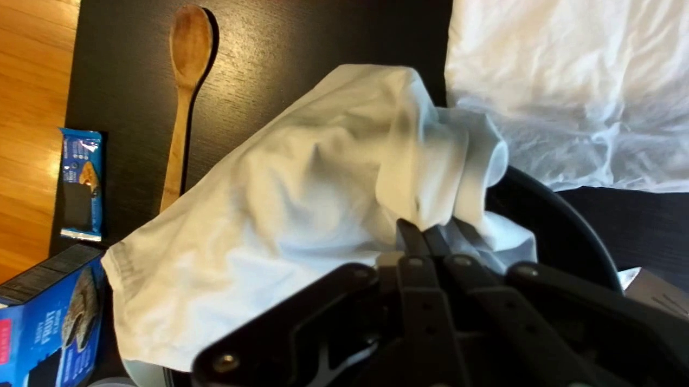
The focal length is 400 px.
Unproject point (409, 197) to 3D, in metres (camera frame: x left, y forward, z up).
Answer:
(-0.026, 0.157, -0.002)

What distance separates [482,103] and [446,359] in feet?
1.335

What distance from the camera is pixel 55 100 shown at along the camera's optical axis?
1.168 m

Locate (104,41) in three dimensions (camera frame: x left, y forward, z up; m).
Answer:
(0.271, 0.452, 0.172)

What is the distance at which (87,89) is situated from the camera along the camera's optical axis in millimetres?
468

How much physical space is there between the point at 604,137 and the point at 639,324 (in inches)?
16.34

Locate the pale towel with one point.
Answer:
(300,199)

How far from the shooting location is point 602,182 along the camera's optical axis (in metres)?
0.449

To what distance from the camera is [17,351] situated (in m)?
0.391

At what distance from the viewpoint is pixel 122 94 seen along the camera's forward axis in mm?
468

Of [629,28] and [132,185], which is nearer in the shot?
[629,28]

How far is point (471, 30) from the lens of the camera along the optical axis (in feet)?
1.362

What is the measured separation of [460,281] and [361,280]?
0.029m

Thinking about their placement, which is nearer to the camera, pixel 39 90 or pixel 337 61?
pixel 337 61

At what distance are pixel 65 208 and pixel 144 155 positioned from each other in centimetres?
12.0

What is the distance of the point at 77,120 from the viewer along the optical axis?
18.83 inches

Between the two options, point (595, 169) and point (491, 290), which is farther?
point (595, 169)

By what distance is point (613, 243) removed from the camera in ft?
1.602
